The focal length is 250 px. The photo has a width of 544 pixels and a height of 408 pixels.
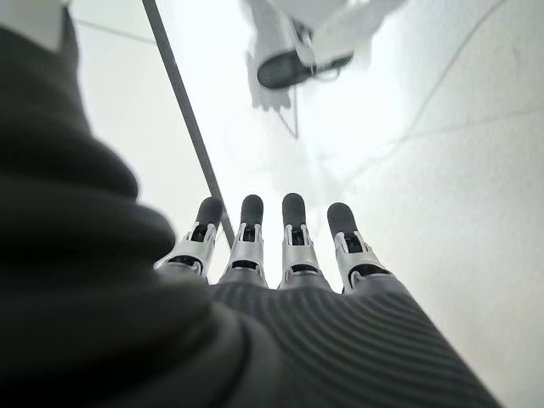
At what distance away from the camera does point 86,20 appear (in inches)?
12.94

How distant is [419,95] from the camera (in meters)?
0.471

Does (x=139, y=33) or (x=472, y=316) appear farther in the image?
(x=472, y=316)

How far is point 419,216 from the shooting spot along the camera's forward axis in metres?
0.560

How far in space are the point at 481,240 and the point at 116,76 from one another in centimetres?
76.7

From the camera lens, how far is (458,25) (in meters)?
0.415

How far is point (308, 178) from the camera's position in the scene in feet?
1.925

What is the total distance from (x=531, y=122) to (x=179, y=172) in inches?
25.52

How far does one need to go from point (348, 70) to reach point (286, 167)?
226 mm

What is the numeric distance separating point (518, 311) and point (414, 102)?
56.4 cm

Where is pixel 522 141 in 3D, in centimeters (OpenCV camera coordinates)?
(50.2, -11.9, 45.3)

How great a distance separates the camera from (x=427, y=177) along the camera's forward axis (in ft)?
1.720

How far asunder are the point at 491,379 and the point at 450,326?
233 mm

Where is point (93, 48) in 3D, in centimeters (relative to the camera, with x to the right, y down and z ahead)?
(-21.0, -21.3, 33.9)

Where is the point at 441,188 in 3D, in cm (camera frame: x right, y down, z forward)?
(39.9, -3.7, 52.5)

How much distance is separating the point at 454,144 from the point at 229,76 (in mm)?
467

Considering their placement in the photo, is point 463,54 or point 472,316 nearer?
point 463,54

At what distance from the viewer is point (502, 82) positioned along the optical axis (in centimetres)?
42.8

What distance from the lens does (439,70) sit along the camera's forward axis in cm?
44.7

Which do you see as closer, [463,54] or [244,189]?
[463,54]

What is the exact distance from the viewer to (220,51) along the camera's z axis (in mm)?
520
